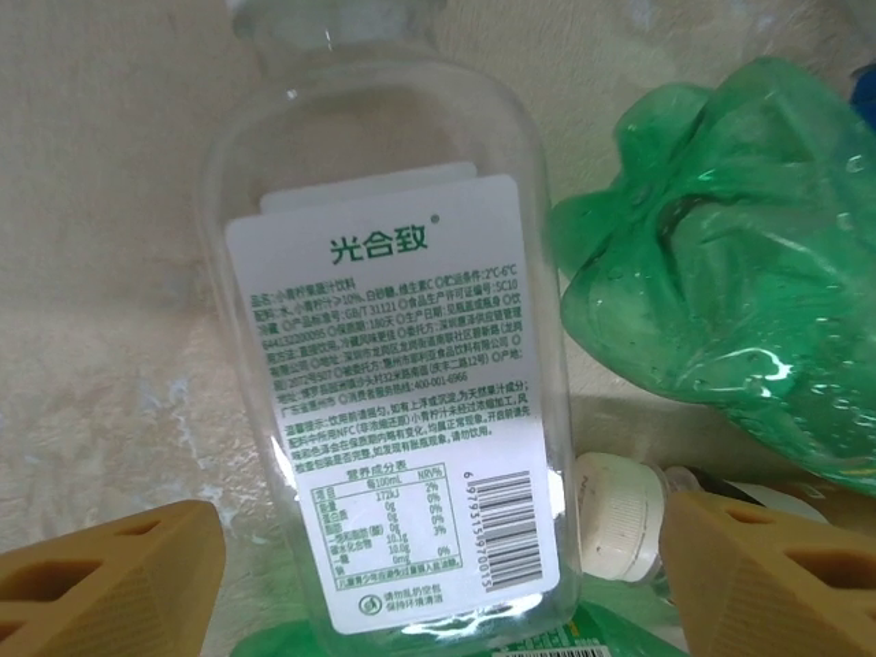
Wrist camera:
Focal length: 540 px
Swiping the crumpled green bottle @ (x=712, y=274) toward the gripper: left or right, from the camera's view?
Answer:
left
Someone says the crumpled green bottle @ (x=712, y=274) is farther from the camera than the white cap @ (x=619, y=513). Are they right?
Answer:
no
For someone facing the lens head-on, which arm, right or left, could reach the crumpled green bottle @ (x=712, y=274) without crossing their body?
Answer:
left
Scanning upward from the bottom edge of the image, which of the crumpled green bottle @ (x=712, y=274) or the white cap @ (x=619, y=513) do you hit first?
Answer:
the white cap
